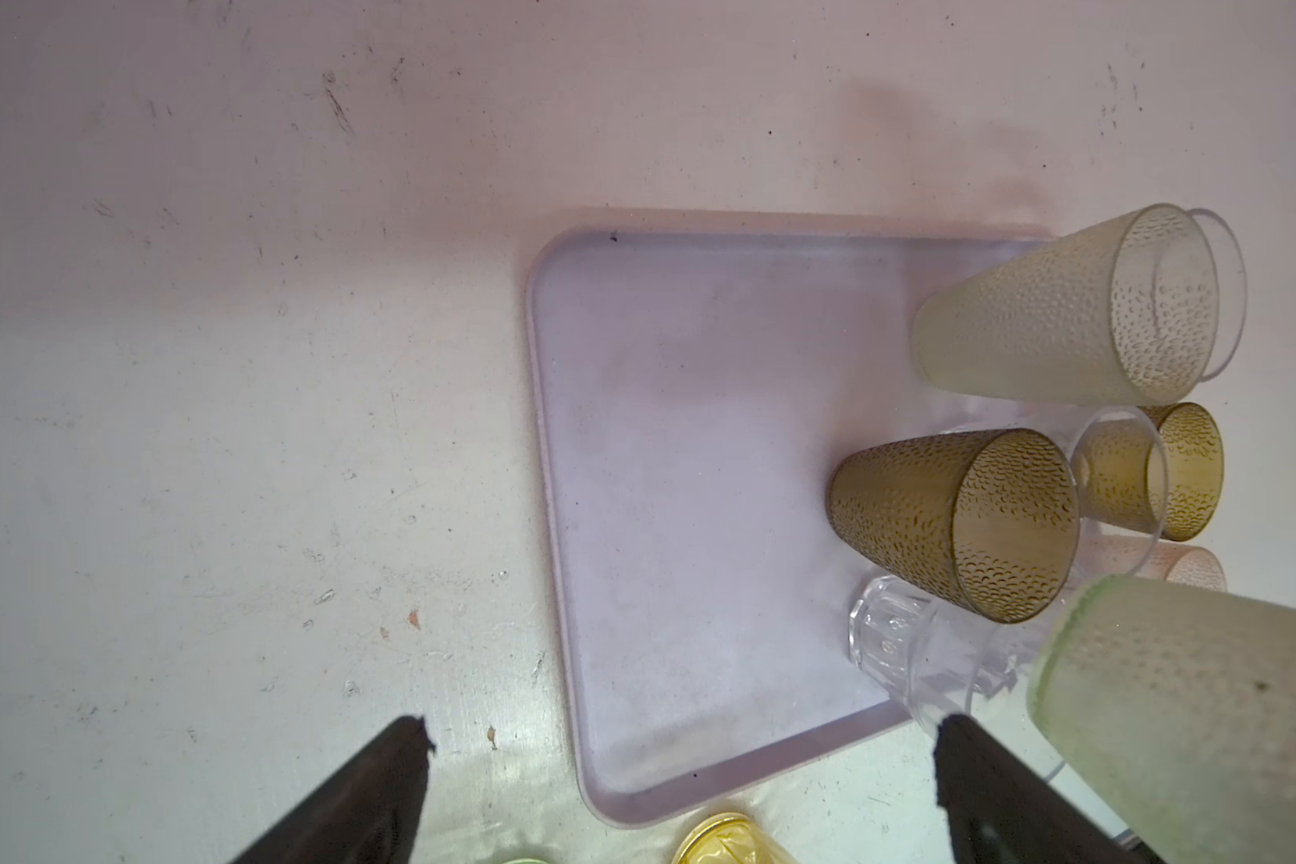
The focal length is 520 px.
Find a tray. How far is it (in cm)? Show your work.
Location: (658, 478)
Opposite edges: (794, 218), (850, 744)
Size in pixels = √((850 − 794)² + (744 − 218)²) = 529 px
Actual size ≈ 28.2 cm
Distance from the camera = focal length × actual size ÷ size in pixels = 520 × 28.2 ÷ 529 = 27.7 cm
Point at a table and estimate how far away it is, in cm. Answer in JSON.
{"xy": [212, 317], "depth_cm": 19.6}
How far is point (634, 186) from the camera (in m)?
0.25
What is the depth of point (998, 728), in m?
0.35
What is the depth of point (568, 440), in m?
0.24
